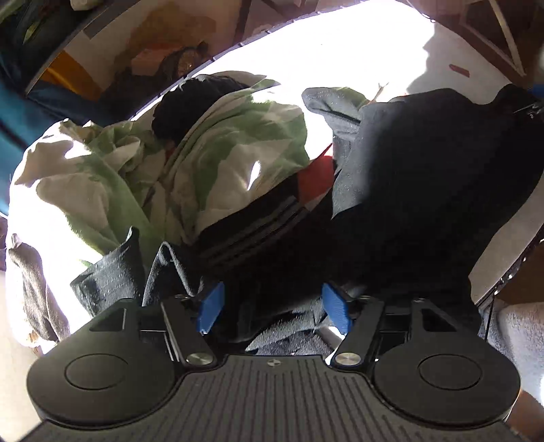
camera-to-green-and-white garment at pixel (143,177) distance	0.255 m
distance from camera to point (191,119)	0.292 m
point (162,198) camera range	0.247 m
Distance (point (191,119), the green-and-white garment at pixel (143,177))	0.098 m
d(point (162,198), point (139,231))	0.064 m
